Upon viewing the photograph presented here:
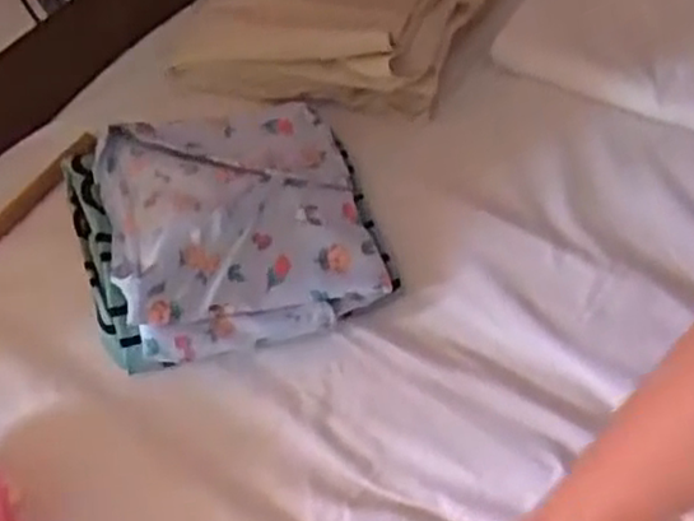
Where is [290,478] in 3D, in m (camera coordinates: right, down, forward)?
(-0.038, 0.147, 0.596)

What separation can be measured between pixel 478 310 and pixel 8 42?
19.13 inches

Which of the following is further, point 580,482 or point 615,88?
point 615,88

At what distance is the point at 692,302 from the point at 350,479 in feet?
0.914

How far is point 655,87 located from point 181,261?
45.4 cm

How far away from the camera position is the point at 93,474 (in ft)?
1.958

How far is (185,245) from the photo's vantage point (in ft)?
2.073

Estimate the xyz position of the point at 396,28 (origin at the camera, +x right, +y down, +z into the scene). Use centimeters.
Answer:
(4.4, -20.9, 77.2)

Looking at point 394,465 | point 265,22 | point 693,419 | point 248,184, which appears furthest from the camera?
point 265,22

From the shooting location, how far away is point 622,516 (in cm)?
44.9

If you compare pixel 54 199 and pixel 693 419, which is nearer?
pixel 693 419

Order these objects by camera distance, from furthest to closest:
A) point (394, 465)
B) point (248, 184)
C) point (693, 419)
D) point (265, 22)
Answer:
point (265, 22) > point (248, 184) > point (394, 465) > point (693, 419)

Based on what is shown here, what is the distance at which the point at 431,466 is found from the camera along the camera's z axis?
593 mm

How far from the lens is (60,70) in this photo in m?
0.817

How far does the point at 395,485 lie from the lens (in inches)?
23.17

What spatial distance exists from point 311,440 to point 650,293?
0.272 metres

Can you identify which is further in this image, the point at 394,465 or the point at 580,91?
the point at 580,91

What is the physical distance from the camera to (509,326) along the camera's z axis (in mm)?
655

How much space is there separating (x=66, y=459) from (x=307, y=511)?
0.565 feet

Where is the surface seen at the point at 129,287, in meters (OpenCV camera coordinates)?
(-0.156, 0.019, 0.619)

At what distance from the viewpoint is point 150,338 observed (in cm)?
61.6

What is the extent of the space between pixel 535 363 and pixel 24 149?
1.632ft

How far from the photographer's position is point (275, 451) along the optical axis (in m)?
0.606
